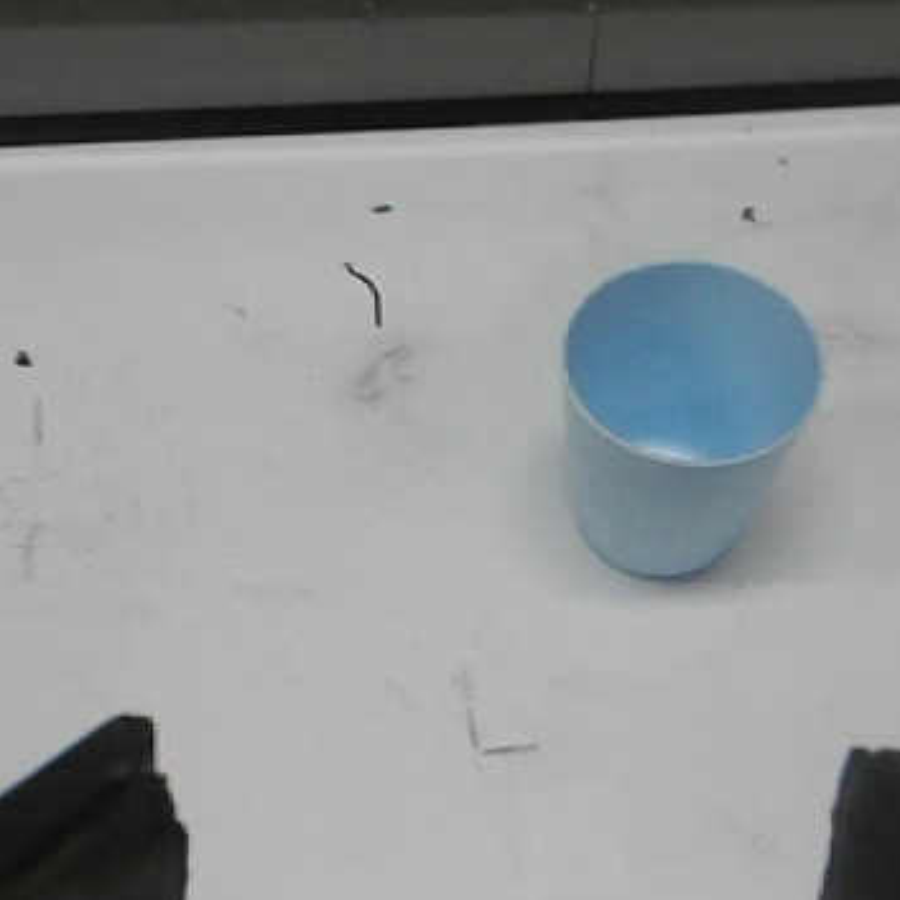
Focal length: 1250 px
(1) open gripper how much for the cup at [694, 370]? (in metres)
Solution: Maybe 0.071 m.
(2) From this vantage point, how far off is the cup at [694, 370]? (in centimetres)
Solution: It's about 40.5 cm away.
